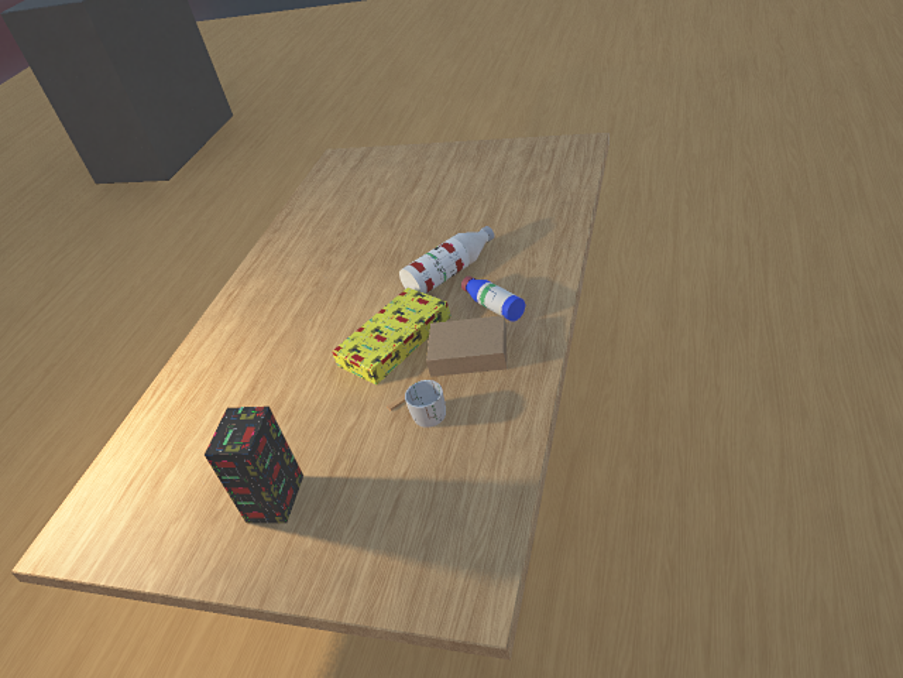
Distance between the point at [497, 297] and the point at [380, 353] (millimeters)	233 mm
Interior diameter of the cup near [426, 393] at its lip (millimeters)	56 mm
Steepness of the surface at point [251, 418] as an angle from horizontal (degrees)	0 degrees
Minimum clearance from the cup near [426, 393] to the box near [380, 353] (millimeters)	99 mm
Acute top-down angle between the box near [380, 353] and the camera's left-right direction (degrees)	50 degrees
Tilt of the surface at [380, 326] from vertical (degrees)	90 degrees
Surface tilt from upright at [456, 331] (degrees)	90 degrees
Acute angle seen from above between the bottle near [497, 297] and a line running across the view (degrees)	50 degrees
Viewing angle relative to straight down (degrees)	50 degrees
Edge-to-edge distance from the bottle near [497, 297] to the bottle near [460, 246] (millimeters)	47 mm
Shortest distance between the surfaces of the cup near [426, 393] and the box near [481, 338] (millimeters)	59 mm
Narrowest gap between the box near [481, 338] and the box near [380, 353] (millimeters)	13 mm
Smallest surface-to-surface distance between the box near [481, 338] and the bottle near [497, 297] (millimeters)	15 mm
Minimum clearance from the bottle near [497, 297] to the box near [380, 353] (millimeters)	50 mm
